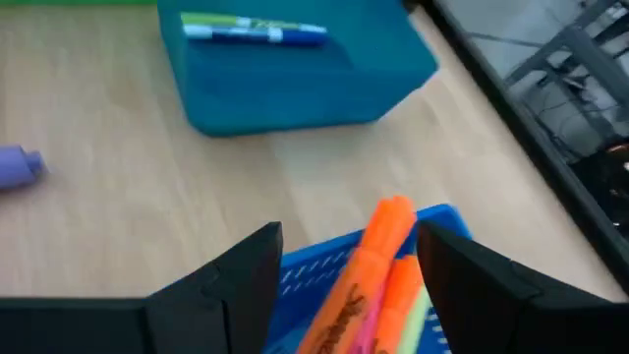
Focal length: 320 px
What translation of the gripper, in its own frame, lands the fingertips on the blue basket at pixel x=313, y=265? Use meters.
0.01 m left, 0.03 m down, 0.02 m forward.

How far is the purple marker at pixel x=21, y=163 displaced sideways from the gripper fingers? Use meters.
0.15 m left.

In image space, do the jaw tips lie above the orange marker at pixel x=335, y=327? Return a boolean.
True.

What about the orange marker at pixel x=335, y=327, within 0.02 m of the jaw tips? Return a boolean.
False

